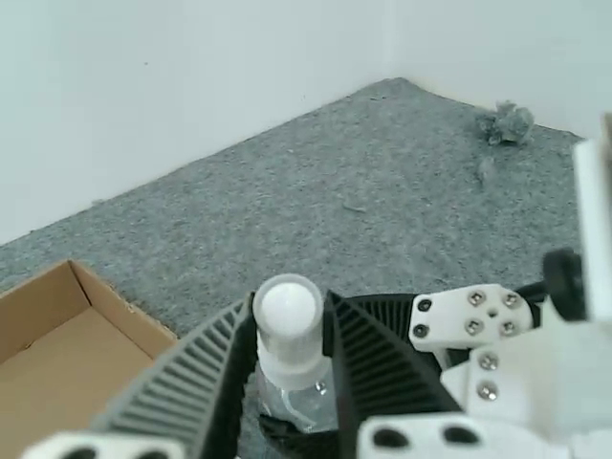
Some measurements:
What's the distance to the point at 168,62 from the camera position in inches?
19.2 in
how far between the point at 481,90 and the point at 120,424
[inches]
28.5 in
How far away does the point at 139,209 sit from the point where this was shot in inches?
19.2 in
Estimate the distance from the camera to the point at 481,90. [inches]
26.8 in
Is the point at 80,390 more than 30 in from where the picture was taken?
no
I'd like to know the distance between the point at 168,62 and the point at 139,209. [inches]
6.7 in
